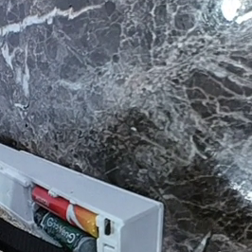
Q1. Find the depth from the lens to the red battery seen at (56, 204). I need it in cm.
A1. 12.4 centimetres

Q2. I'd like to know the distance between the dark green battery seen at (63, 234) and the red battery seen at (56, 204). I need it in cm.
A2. 1.2 centimetres

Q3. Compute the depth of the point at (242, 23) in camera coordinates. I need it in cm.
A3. 8.6 centimetres

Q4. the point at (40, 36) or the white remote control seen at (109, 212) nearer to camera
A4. the white remote control seen at (109, 212)

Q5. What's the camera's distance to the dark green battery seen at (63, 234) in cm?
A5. 12.1 centimetres

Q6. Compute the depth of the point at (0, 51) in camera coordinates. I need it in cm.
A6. 19.3 centimetres

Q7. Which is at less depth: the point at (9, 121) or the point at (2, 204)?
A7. the point at (2, 204)

